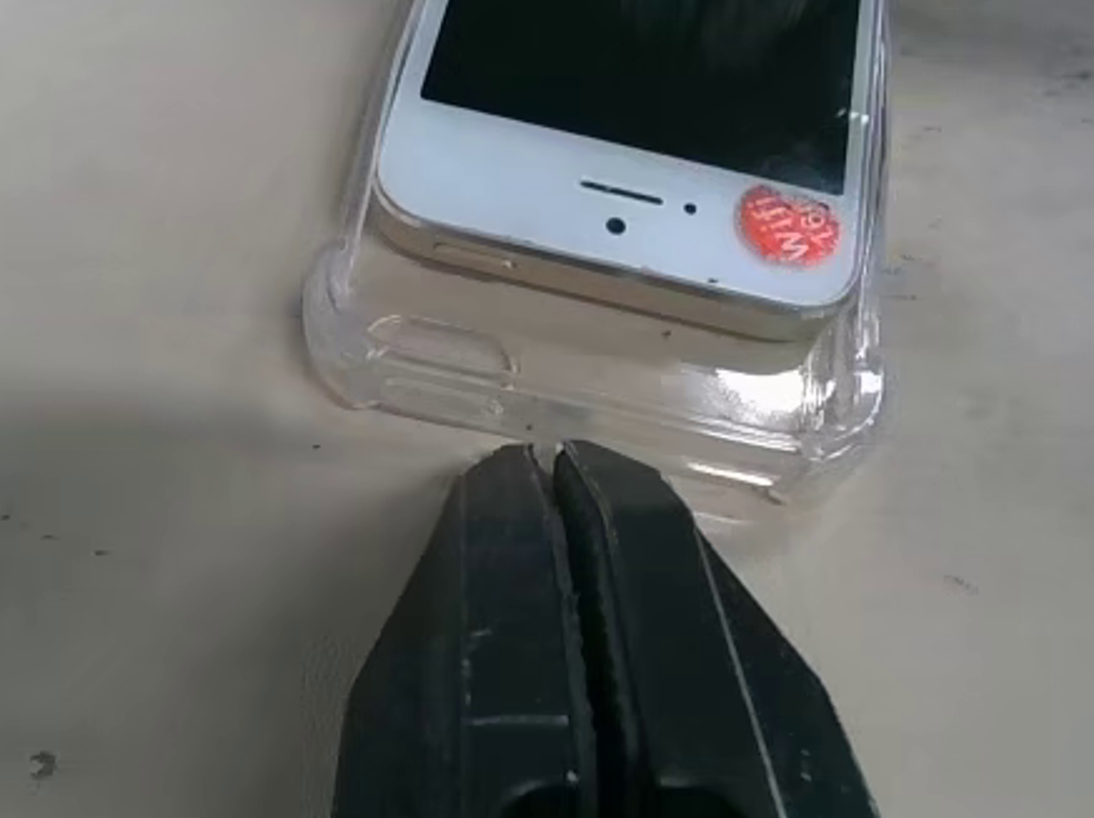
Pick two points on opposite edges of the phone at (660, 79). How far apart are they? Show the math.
True size ≈ 5.8 cm
Edge pixels: (410, 21), (878, 131)
Size in the image = √((878 - 410)² + (131 - 21)²) = 481 px
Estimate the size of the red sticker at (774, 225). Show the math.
True size ≈ 1.1 cm
Edge pixels: (739, 214), (837, 245)
Size in the image = √((837 - 739)² + (245 - 214)²) = 103 px
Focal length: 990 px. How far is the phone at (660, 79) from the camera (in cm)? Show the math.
Depth = focal length · true size / size in the image = 990 · 5.8 / 481 = 11.9 cm
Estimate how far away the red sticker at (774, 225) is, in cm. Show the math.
Depth = focal length · true size / size in the image = 990 · 1.1 / 103 = 10.6 cm
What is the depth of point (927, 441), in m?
0.110
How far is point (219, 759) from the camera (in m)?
0.088
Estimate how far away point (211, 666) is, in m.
0.092
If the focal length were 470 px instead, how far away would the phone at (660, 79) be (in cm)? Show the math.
Depth = focal length · true size / size in the image = 470 · 5.8 / 481 = 5.7 cm
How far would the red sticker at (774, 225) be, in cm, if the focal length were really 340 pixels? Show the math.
Depth = focal length · true size / size in the image = 340 · 1.1 / 103 = 3.6 cm
